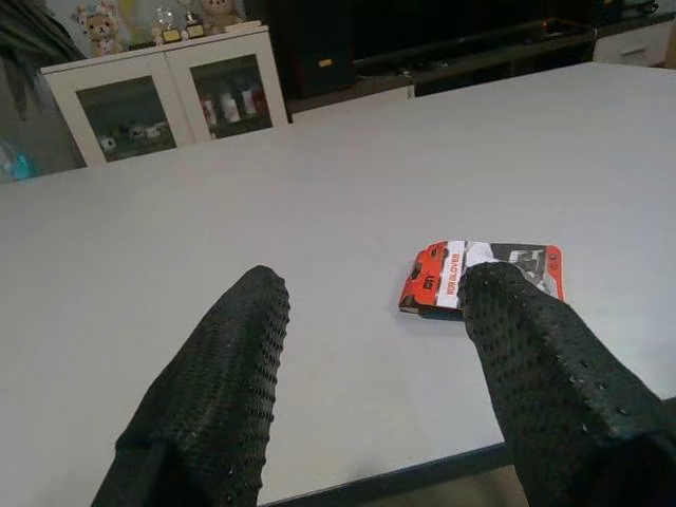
(1) Looking at this photo, would you say the point at column 559, row 261 is nearer to the camera than the point at column 102, row 30? Yes or no?
Solution: yes
(2) Please tell me the depth of the point at column 549, row 269 as seen from the camera. In metres, please. Reply in plain English.
Solution: Looks like 0.255 metres.
(3) Let me know whether the point at column 522, row 287 is farther from the camera than 0.06 metres. Yes or no?
Solution: yes
(4) Which one is closer to the lens, the point at column 499, row 396 or the point at column 408, row 273, in this image? Reply in plain English.
Solution: That would be the point at column 499, row 396.
(5) Give the depth of the point at column 262, row 416 relative to the camera. In metres, please. Reply in plain English.
Solution: I'd say 0.075 metres.
(6) how far between the point at column 522, row 287 and the point at column 262, row 416
In metres, please. Reply in plain English.
Solution: 0.054 metres or so.
